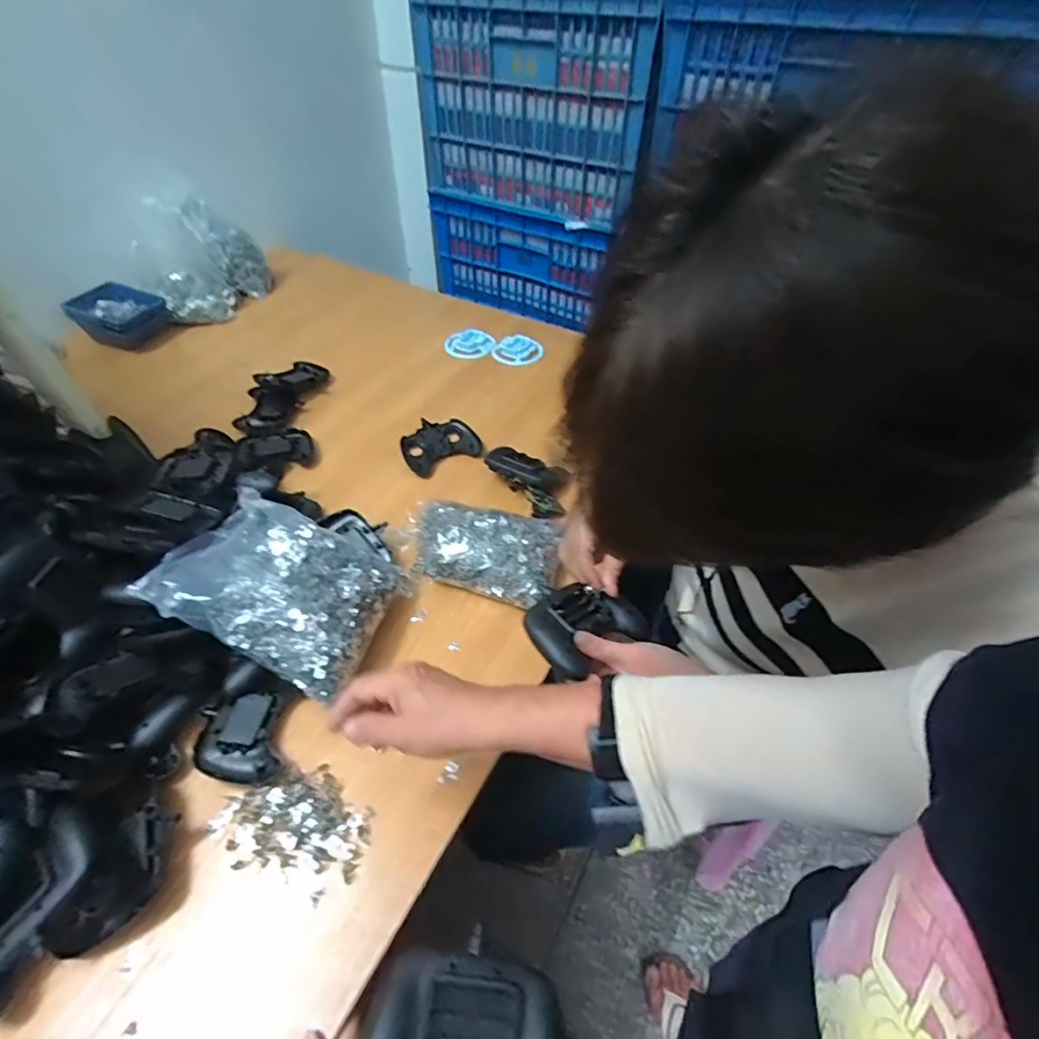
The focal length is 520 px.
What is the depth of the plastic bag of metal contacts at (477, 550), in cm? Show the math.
Edge pixels: (414, 542), (559, 567)
Real size ≈ 18.5 cm
Apparent size = √((559 - 414)² + (567 - 542)²) = 147 px
Depth = focal length × real size / apparent size = 520 × 18.5 / 147 = 65.4 cm
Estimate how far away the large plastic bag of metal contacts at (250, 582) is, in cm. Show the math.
Edge pixels: (168, 553), (362, 659)
Real size ≈ 23.5 cm
Apparent size = √((362 - 168)² + (659 - 553)²) = 221 px
Depth = focal length × real size / apparent size = 520 × 23.5 / 221 = 55.3 cm
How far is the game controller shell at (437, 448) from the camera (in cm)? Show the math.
Edge pixels: (402, 457), (473, 430)
Real size ≈ 11.9 cm
Apparent size = √((473 - 402)² + (457 - 430)²) = 76 px
Depth = focal length × real size / apparent size = 520 × 11.9 / 76 = 81.4 cm
